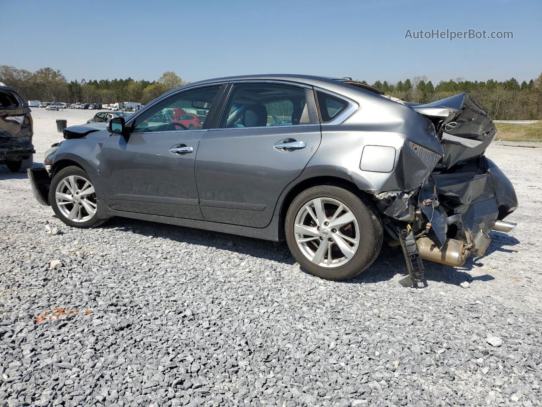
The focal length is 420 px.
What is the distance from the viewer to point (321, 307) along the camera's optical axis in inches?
127

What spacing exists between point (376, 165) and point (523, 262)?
85.9 inches

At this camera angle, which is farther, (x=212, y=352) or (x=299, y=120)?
(x=299, y=120)

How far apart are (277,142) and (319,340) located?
178 cm

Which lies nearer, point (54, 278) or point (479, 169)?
point (54, 278)

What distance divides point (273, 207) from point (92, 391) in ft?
6.89

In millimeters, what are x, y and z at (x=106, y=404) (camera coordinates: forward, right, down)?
(2164, -854, 1043)

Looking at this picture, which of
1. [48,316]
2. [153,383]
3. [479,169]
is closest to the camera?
[153,383]

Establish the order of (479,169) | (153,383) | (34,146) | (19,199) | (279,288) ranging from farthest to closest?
(34,146), (19,199), (479,169), (279,288), (153,383)

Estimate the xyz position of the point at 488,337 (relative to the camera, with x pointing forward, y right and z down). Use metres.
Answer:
(2.83, 1.48, 0.91)

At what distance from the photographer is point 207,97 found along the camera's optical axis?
14.3 feet

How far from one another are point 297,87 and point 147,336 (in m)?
2.53

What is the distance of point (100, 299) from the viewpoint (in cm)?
329

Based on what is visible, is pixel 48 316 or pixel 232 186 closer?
pixel 48 316

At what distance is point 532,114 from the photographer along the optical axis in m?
76.3

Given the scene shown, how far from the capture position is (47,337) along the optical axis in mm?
2730

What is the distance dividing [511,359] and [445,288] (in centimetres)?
104

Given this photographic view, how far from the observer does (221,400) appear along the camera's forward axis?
220cm

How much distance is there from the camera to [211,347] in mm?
2674

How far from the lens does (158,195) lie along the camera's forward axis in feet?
14.7

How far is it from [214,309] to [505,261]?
3.07 meters

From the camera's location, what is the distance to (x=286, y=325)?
296 cm

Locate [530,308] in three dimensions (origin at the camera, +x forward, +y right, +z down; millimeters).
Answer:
(3279, 2048, 826)
